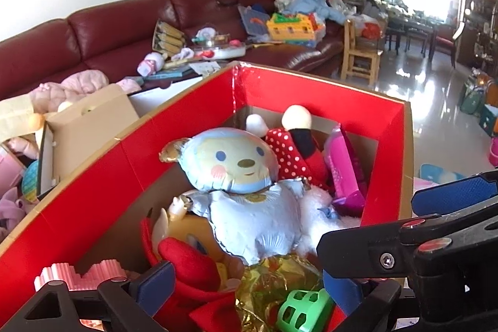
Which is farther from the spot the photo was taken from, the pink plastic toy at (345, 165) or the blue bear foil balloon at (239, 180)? the pink plastic toy
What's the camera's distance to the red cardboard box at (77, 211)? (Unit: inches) 8.8 inches
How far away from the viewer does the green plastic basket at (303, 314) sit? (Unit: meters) 0.201 meters
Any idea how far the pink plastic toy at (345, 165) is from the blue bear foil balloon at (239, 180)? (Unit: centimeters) 12.2 centimeters
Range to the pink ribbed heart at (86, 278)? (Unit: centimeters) 20.7 centimeters
